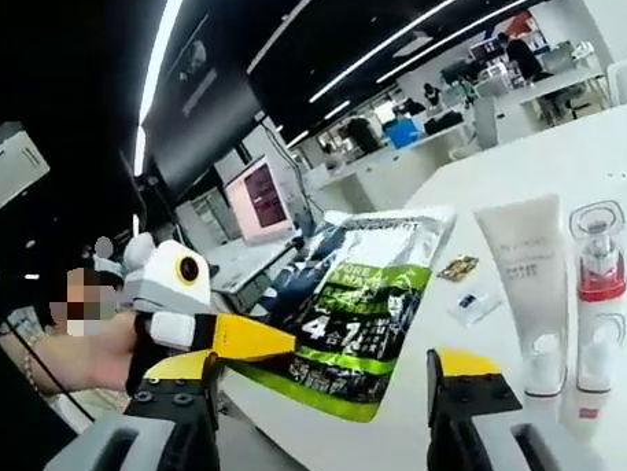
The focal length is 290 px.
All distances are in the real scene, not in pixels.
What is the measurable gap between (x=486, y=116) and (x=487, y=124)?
7.9cm

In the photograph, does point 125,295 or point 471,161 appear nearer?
point 125,295

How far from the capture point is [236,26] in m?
2.522

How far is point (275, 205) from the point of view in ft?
2.700

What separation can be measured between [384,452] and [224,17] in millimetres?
3363

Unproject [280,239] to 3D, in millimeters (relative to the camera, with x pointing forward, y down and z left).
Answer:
(850, 12, 97)

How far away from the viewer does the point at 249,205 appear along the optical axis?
93.9cm

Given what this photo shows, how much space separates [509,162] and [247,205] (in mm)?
868

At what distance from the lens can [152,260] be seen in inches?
8.71

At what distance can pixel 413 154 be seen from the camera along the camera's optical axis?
262.6cm

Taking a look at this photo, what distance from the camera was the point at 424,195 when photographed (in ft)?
3.169

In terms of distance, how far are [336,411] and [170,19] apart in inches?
97.52

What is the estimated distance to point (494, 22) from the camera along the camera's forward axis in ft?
11.517

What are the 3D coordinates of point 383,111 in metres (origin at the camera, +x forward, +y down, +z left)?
(5.265, -2.441, -1.377)

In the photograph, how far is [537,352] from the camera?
119 mm

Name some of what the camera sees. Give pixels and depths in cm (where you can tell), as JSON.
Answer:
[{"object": "red band", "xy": [602, 286]}, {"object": "white tube", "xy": [523, 287], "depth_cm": 15.8}, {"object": "printed pouch", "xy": [351, 301], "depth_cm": 16.5}]

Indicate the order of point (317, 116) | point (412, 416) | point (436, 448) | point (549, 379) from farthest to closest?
1. point (317, 116)
2. point (412, 416)
3. point (549, 379)
4. point (436, 448)

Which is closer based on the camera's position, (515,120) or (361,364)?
(361,364)
